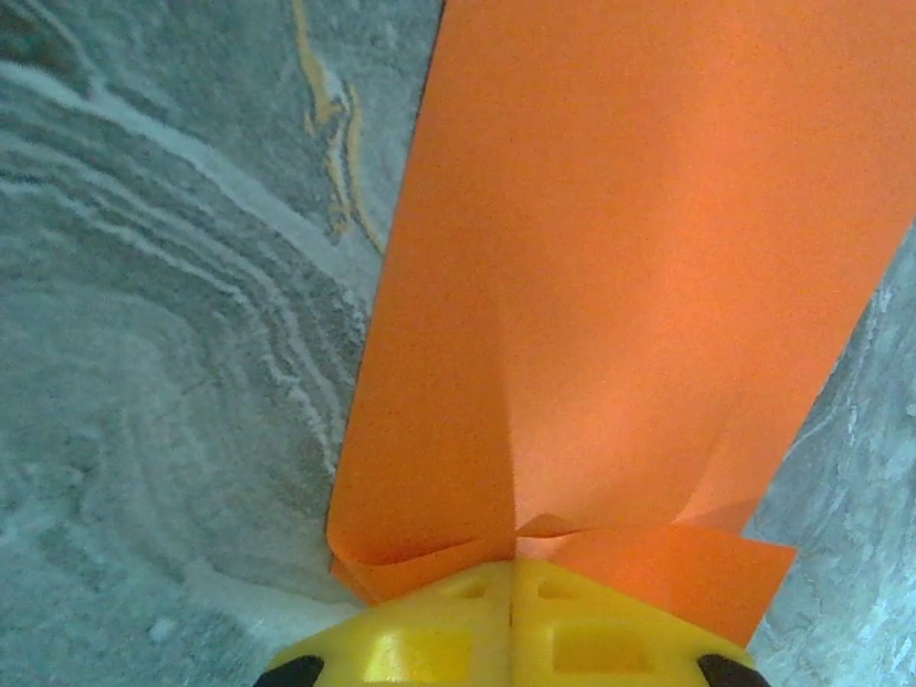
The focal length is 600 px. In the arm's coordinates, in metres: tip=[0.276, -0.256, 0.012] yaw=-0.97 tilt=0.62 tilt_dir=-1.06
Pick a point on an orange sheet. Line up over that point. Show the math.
Orange sheet: pixel (661, 198)
Spot straight below the gripper: (501, 589)
Gap right in the picture ≈ 0.026 m
Gap up in the picture ≈ 0.057 m
Picture right, in the arm's axes = (cos(yaw), sin(yaw)) = (cos(-0.97), sin(-0.97)) = (0.565, -0.825)
Picture up, in the arm's axes = (-sin(yaw), cos(yaw)) = (0.825, 0.565)
Move = gap right * picture right + gap up * picture up = 0.026 * (0.565, -0.825) + 0.057 * (0.825, 0.565) = (0.062, 0.011) m
Target = tip + move = (0.276, -0.256) + (0.062, 0.011) = (0.338, -0.245) m
Distance to move = sqrt(0.062^2 + 0.011^2) = 0.063 m
Lined up before the move (within 0.02 m)? 0.063 >= 0.02, so no
